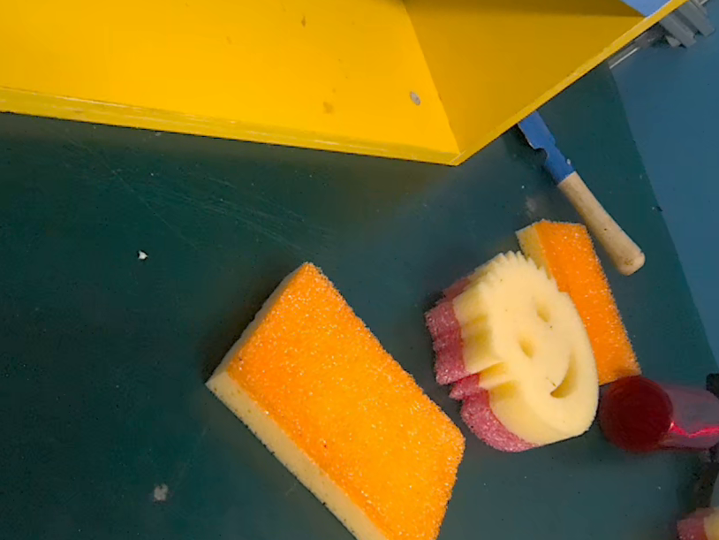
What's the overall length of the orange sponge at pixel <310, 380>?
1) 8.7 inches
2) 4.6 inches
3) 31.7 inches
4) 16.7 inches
2
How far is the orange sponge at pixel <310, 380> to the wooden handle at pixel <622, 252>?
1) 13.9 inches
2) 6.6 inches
1
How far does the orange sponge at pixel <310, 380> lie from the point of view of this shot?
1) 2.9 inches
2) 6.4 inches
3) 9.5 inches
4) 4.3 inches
3
